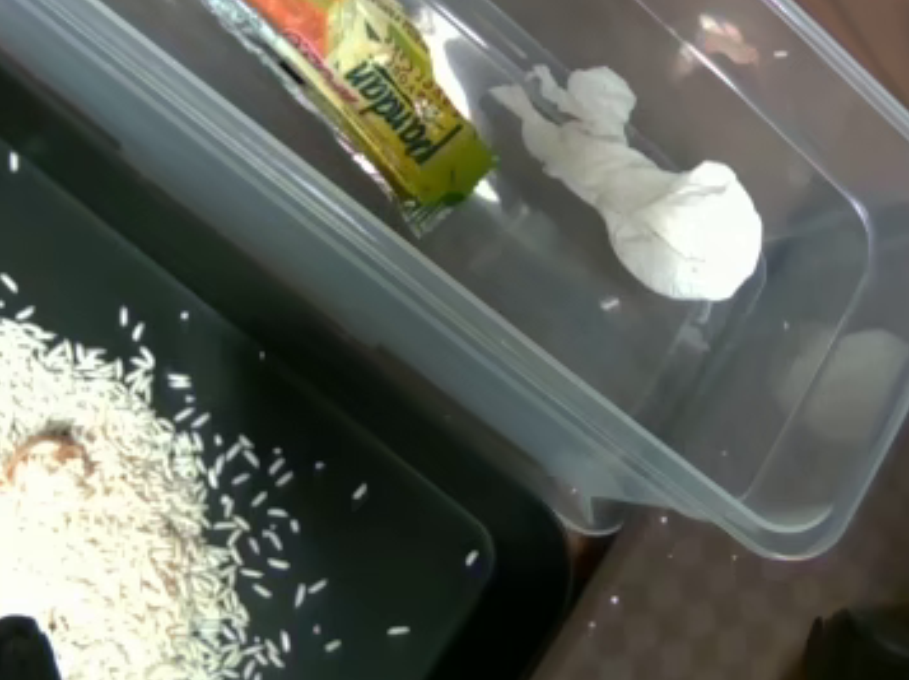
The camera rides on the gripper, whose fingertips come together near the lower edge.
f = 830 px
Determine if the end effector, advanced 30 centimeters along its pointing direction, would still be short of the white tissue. nope
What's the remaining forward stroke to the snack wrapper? about 22.4 centimeters
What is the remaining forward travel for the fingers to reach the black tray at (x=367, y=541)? about 15.4 centimeters
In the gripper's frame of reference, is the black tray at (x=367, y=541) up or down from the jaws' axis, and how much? 10.4 centimeters down
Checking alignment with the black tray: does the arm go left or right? left
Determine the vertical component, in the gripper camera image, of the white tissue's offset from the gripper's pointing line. 0.3 centimeters up
